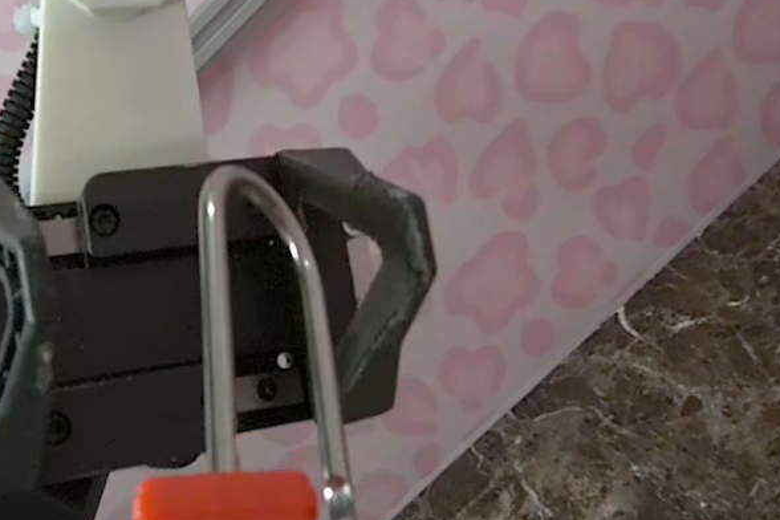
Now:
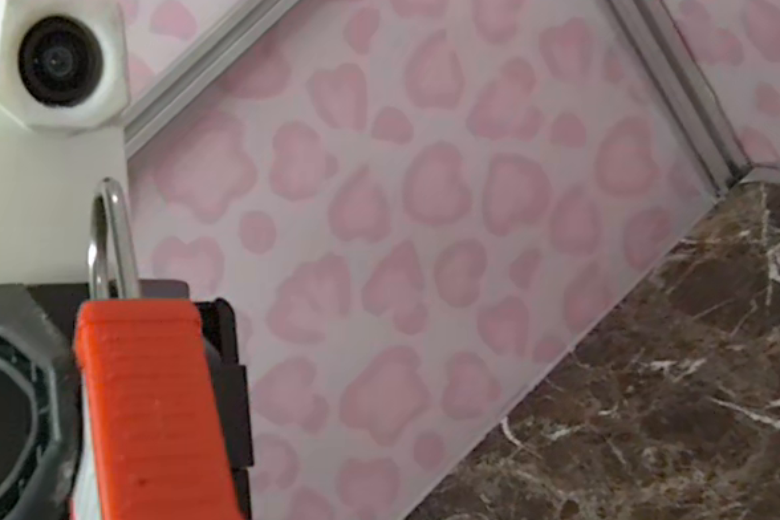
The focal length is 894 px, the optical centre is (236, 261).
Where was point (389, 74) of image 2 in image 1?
out of view
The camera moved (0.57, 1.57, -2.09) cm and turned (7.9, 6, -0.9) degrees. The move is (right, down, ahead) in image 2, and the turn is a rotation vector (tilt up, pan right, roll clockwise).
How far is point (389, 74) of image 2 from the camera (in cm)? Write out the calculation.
Same point in image 1: out of view, so can't triangulate
Depth ~ 78.3 cm
